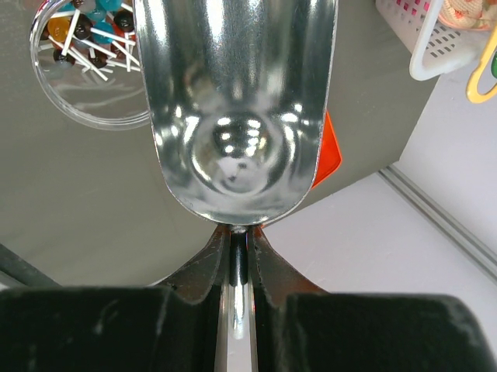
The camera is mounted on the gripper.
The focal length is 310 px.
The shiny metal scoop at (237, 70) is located 0.08 meters from the end effector's fingertips.
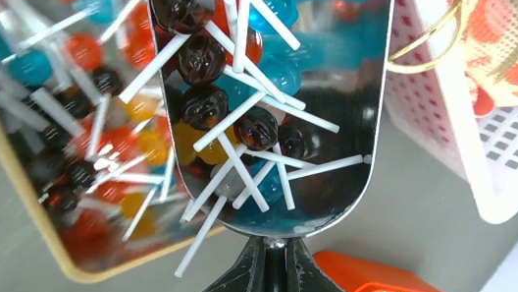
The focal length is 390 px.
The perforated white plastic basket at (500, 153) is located 0.20 meters from the end effector's fingertips.
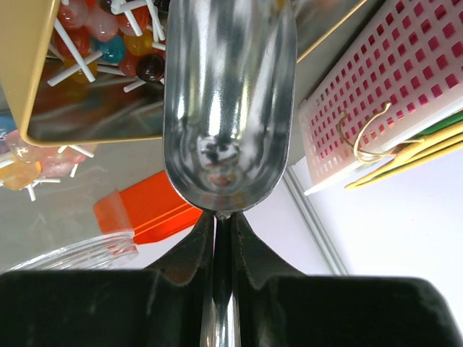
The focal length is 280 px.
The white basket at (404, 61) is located 0.17 meters from the end effector's fingertips.
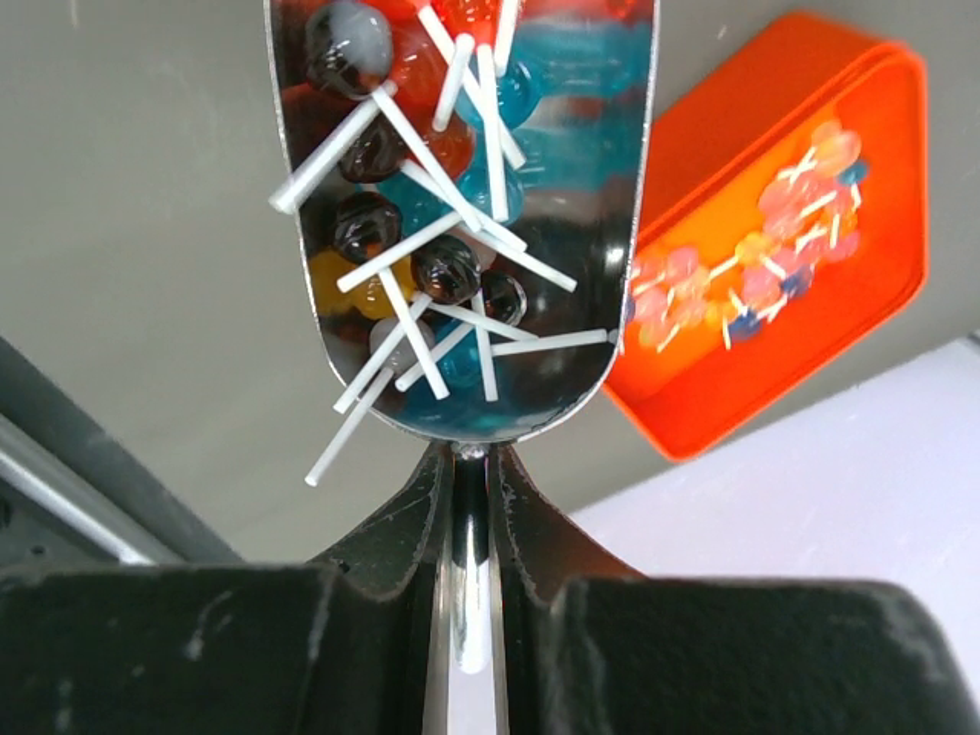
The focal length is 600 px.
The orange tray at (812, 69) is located 0.22 meters from the end effector's fingertips.
